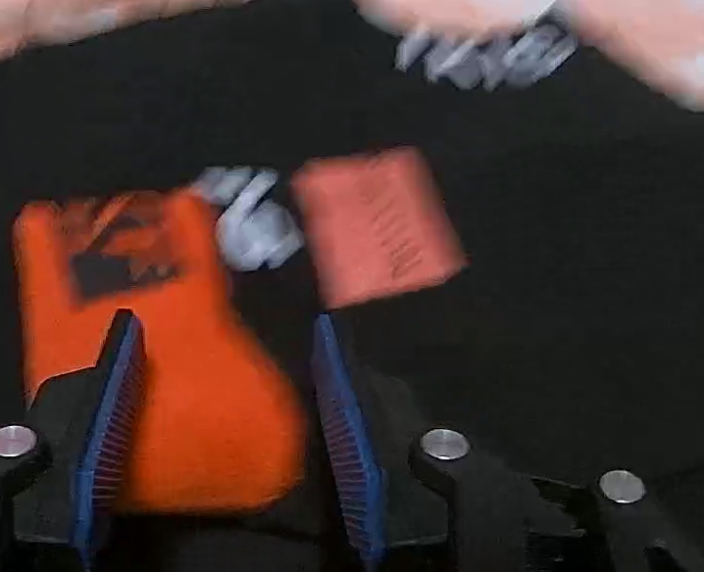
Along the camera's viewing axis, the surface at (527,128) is 0.227 metres out.
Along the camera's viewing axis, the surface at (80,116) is 0.165 metres out.
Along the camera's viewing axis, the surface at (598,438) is 0.166 metres out.
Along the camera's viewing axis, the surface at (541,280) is 0.191 metres out.
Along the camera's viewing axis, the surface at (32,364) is 0.128 metres out.
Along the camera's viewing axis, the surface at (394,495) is 0.075 metres out.
